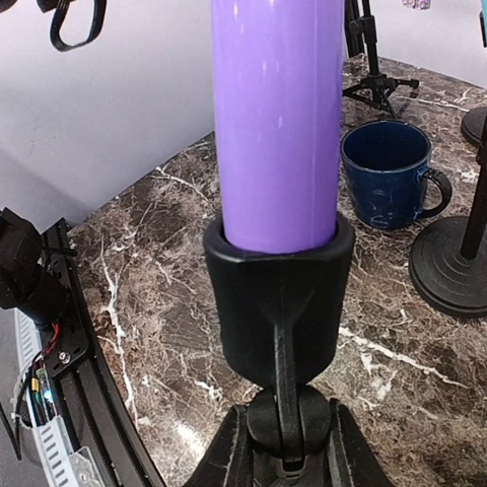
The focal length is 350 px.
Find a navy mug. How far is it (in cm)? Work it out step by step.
Pixel: (385, 152)
Edge pixels: (374, 121), (412, 223)
Size in the image = √((412 - 374)² + (223 - 121)²) = 109 px
Real size ≈ 11.4 cm
Depth = focal length × real size / size in the image = 350 × 11.4 / 109 = 36.6 cm
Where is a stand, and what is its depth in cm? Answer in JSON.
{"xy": [464, 264], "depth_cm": 28.7}
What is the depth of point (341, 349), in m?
0.287
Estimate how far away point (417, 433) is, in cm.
22.6
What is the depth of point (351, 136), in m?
0.340
